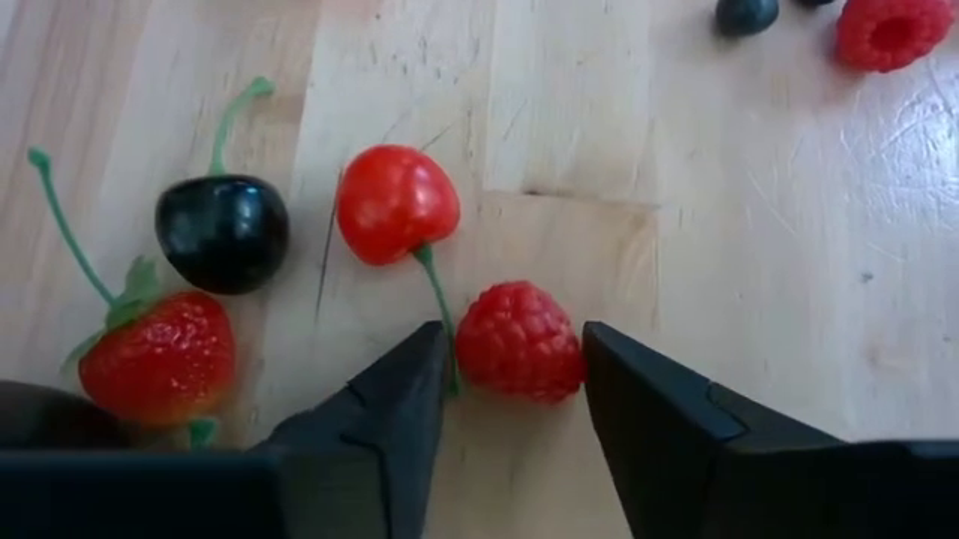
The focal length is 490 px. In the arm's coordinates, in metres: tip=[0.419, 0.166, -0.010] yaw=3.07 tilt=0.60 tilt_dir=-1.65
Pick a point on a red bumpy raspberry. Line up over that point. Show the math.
Red bumpy raspberry: at (519, 343)
Going straight down, the gripper lands at: (524, 351)
Gap right in the image ≈ -0.002 m
Gap up in the image ≈ 0.000 m
Image right, in the arm's axes = (cos(yaw), sin(yaw)) = (cos(3.07), sin(3.07)) = (-0.997, 0.072)
Image up, in the arm's axes = (-sin(yaw), cos(yaw)) = (-0.072, -0.997)
Move = gap right × image right + gap up × image up = -0.002 × (-0.997, 0.072) + 0.000 × (-0.072, -0.997) = (0.002, 0.000) m
Goal = tip + move = (0.419, 0.166) + (0.002, 0.000) = (0.421, 0.166) m
Length of the move = √(0.002² + 0.000²) = 0.002 m
Lined up already (within 0.02 m)? 0.002 < 0.02, so yes
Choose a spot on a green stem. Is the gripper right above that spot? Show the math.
Green stem: at (432, 280)
Going straight down, the gripper lands at: (524, 351)
Gap right in the image ≈ -0.021 m
Gap up in the image ≈ 0.016 m
Image right, in the arm's axes = (cos(yaw), sin(yaw)) = (cos(3.07), sin(3.07)) = (-0.997, 0.072)
Image up, in the arm's axes = (-sin(yaw), cos(yaw)) = (-0.072, -0.997)
Move = gap right × image right + gap up × image up = -0.021 × (-0.997, 0.072) + 0.016 × (-0.072, -0.997) = (0.020, -0.017) m
Goal = tip + move = (0.419, 0.166) + (0.020, -0.017) = (0.439, 0.149) m
Length of the move = √(0.020² + (-0.017)²) = 0.026 m
Lined up (within 0.02 m)? 0.026 ≥ 0.02, so no
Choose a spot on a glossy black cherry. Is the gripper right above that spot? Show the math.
Glossy black cherry: at (225, 232)
Going straight down, the gripper lands at: (524, 351)
Gap right in the image ≈ -0.060 m
Gap up in the image ≈ 0.021 m
Image right, in the arm's axes = (cos(yaw), sin(yaw)) = (cos(3.07), sin(3.07)) = (-0.997, 0.072)
Image up, in the arm's axes = (-sin(yaw), cos(yaw)) = (-0.072, -0.997)
Move = gap right × image right + gap up × image up = -0.060 × (-0.997, 0.072) + 0.021 × (-0.072, -0.997) = (0.058, -0.025) m
Goal = tip + move = (0.419, 0.166) + (0.058, -0.025) = (0.477, 0.141) m
Length of the move = √(0.058² + (-0.025)²) = 0.063 m
Lined up (within 0.02 m)? 0.063 ≥ 0.02, so no
